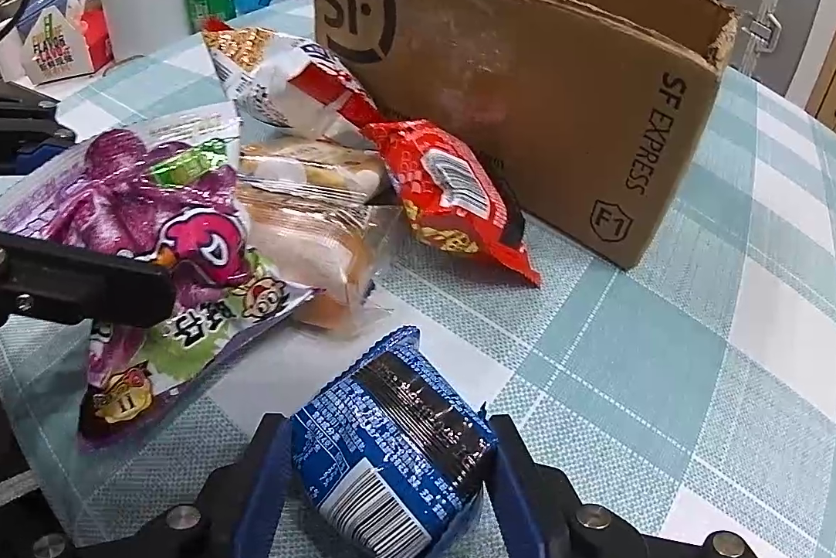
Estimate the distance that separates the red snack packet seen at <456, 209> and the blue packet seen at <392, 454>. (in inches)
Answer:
Approx. 3.7 in.
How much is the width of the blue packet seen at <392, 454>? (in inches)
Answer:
Approx. 1.8 in.
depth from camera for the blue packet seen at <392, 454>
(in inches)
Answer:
Approx. 4.4 in.
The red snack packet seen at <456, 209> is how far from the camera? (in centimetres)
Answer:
Approx. 16.8 cm.
